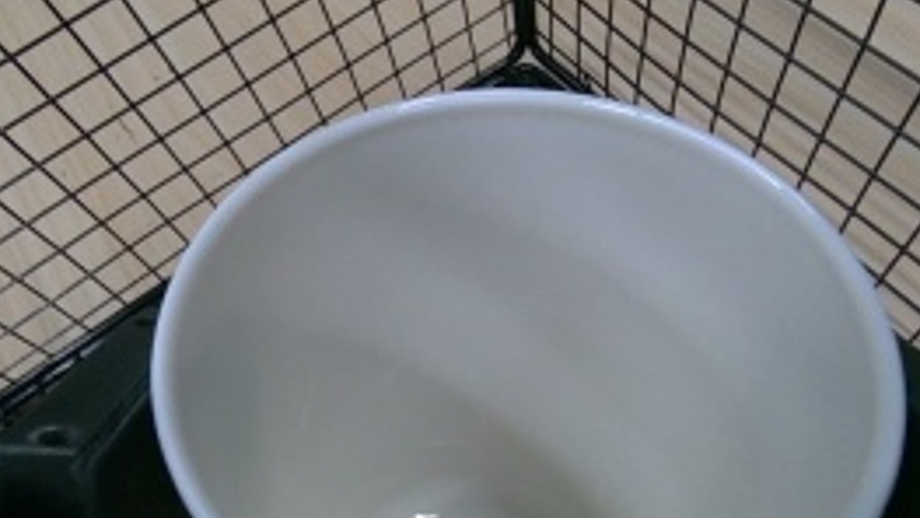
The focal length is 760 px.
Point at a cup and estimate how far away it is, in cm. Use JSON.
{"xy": [519, 393], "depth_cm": 11.4}
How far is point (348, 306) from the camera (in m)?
0.094
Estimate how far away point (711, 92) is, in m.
0.225
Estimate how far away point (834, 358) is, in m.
0.074
